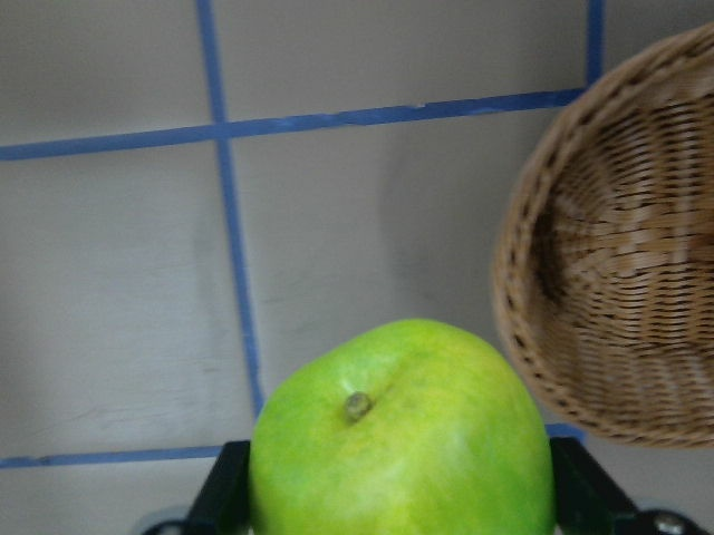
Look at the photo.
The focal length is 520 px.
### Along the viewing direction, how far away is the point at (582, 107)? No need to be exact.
257 mm

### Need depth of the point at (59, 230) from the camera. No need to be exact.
355 mm

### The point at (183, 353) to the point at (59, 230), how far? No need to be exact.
120 mm

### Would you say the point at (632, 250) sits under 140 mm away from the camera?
no

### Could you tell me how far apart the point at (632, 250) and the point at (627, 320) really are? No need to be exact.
48 mm

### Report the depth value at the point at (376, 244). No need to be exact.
351 mm

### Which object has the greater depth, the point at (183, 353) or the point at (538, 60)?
the point at (183, 353)

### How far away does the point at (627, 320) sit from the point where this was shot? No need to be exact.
348 mm

